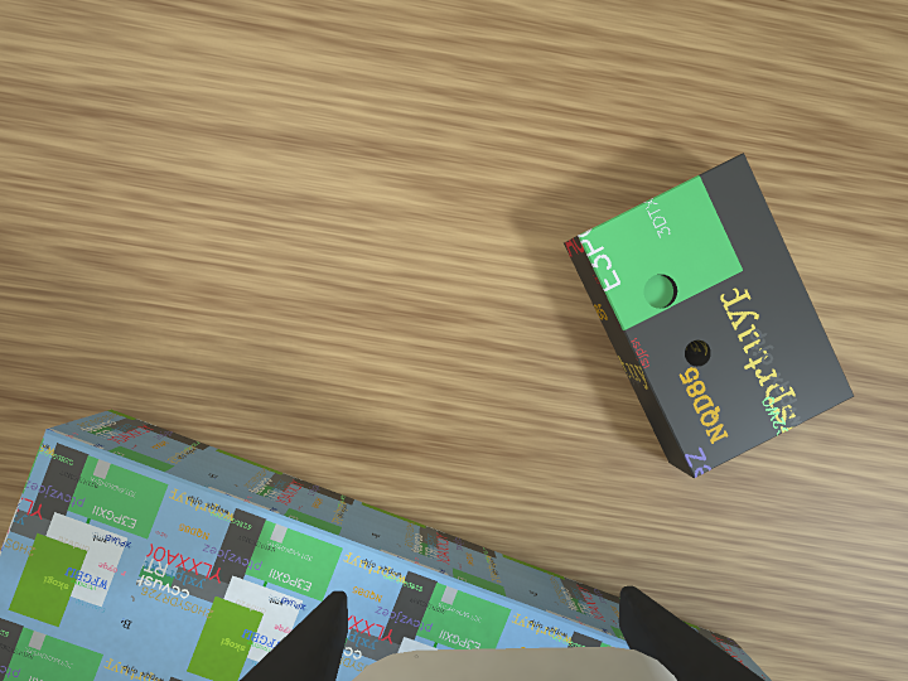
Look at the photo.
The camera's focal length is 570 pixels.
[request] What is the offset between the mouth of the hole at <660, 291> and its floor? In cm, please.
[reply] 0.3
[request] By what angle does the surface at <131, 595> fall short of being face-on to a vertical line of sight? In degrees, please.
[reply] 0
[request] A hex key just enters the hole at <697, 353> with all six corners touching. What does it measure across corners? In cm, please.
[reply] 0.8
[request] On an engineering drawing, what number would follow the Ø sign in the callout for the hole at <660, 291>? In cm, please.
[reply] 1.1
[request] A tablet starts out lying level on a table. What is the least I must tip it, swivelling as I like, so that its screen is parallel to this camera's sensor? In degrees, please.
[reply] 4
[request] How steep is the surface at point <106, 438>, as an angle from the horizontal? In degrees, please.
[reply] 90
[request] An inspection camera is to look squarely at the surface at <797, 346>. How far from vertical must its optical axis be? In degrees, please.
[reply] 0
